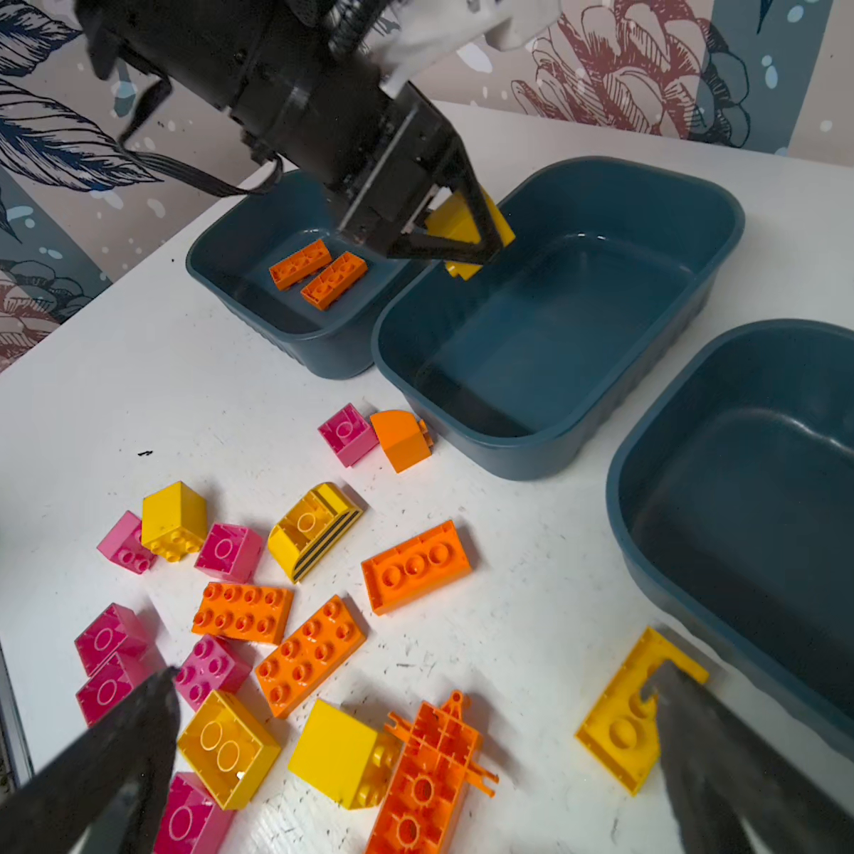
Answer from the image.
Of the pink lego at pixel <119, 546> and the yellow brick at pixel <346, 754>, the object farther from the gripper's fingertips is the pink lego.
With respect to the fingertips, the yellow lego at pixel <228, 745> shows up on the left side of the frame.
Looking at the image, the pink lego at pixel <119, 546> is positioned relative to the yellow lego at pixel <228, 745> in this vertical direction: up.
